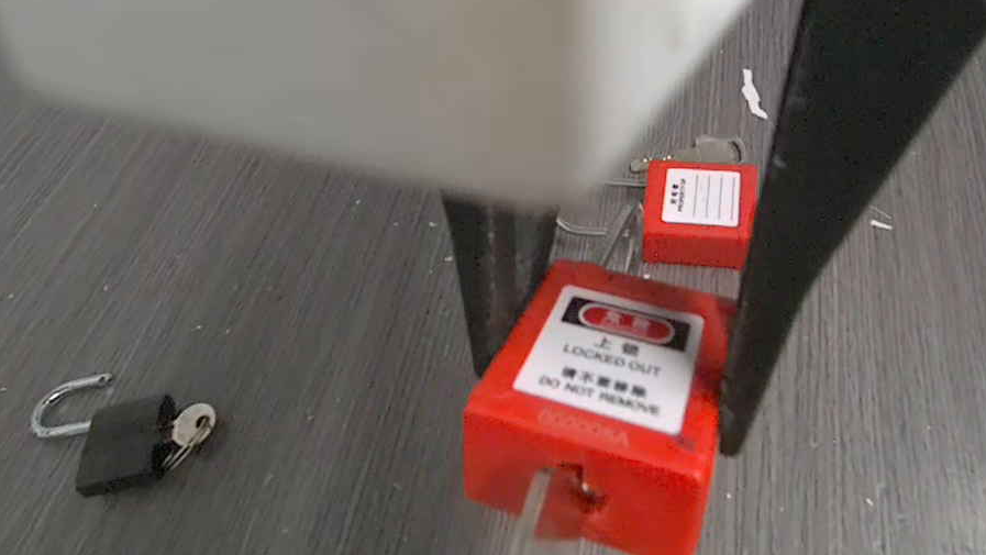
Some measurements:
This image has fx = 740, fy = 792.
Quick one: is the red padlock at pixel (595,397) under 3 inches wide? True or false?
true
